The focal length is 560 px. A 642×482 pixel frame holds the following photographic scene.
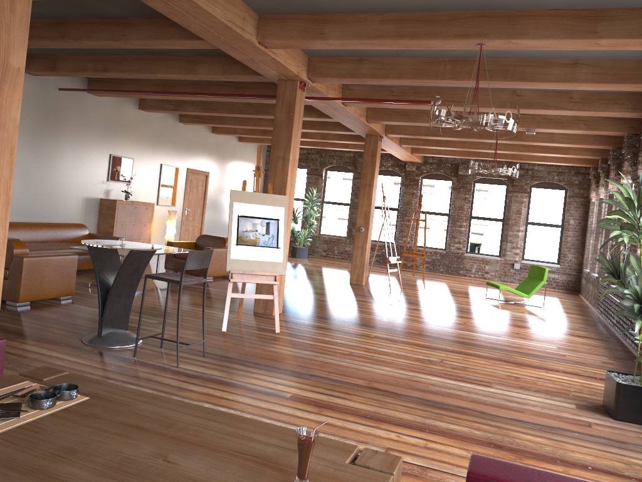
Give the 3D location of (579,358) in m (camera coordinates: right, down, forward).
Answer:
(3.11, 1.72, 6.68)

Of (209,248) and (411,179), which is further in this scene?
(411,179)

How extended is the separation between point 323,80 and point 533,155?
7683 millimetres

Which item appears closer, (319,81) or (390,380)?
(390,380)

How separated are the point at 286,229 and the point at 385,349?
70.6 inches

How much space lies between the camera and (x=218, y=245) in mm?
10472

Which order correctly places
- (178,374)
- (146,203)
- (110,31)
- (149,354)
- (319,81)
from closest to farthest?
(178,374)
(149,354)
(110,31)
(319,81)
(146,203)

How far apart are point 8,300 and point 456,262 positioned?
1176cm

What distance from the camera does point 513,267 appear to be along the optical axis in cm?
1498

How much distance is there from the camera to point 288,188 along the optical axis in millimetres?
7284

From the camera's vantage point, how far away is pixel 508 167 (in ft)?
29.1

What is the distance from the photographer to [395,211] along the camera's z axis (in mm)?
16258

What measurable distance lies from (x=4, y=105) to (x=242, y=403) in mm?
2482

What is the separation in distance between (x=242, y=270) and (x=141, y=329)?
1.24 metres

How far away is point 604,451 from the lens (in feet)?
12.5

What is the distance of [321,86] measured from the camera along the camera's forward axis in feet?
25.2

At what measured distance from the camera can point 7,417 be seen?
78.6 inches

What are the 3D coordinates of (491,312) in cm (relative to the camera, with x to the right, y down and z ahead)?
(297, 168, 966)

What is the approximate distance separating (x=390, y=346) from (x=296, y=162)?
272 cm

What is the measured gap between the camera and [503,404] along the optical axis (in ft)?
15.1

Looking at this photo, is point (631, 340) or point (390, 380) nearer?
point (390, 380)

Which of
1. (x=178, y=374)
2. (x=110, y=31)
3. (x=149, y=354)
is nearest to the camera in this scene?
(x=178, y=374)

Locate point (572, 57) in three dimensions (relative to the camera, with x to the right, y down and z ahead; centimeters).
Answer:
(274, -172, 606)
